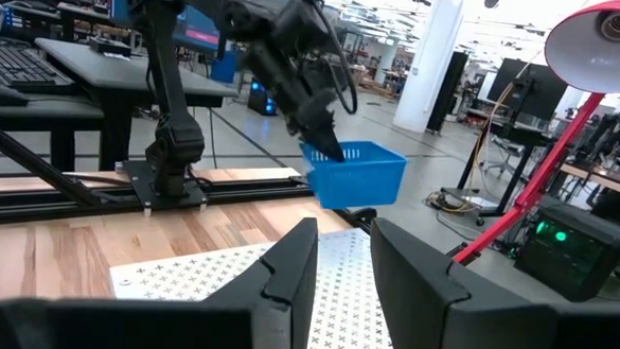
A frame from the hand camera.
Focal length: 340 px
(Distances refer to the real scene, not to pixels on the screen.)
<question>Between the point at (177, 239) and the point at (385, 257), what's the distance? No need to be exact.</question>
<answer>The distance is about 572 mm.</answer>
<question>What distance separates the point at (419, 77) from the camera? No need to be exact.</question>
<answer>5550 mm or so.</answer>
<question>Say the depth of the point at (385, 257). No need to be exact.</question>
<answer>About 89 mm from the camera.</answer>
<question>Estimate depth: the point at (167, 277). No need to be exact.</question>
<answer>It's 318 mm away.</answer>
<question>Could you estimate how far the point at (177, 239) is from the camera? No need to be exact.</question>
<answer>It's roughly 597 mm from the lens.</answer>
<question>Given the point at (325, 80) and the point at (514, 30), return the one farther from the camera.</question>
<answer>I'd go with the point at (514, 30).</answer>
